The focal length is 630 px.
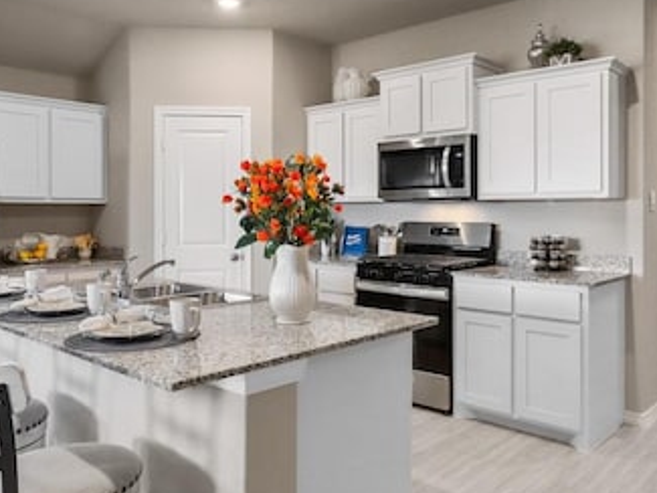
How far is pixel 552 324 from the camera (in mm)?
3478

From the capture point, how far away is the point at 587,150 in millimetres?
3613

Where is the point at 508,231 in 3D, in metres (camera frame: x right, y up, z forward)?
(1.25, 0.11, 4.32)

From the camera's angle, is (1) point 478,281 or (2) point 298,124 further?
(2) point 298,124

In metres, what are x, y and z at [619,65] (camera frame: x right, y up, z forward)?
(1.71, 1.06, 3.58)

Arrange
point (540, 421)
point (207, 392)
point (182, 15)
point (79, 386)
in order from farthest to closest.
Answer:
point (182, 15)
point (540, 421)
point (79, 386)
point (207, 392)

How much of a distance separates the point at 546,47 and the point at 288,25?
2011 mm

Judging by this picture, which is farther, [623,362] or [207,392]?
[623,362]

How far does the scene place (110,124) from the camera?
16.8 ft

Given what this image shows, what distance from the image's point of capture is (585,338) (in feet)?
11.0

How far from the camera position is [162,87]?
4.92 meters

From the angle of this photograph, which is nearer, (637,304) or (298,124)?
(637,304)

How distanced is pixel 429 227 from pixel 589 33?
5.60 feet

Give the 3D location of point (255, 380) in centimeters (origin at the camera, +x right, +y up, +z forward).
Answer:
(-19, -35, 170)

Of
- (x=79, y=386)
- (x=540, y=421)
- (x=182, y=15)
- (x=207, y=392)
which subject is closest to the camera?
(x=207, y=392)

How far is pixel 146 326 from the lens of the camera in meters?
1.98

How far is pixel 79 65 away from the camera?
17.5ft

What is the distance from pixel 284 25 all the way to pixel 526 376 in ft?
10.3

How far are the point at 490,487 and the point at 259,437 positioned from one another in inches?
66.4

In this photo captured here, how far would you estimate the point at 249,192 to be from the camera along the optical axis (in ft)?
6.72

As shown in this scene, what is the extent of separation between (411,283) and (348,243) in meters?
1.25

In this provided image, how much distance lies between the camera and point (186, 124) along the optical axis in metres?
4.96

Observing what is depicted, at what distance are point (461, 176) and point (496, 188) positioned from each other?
25cm
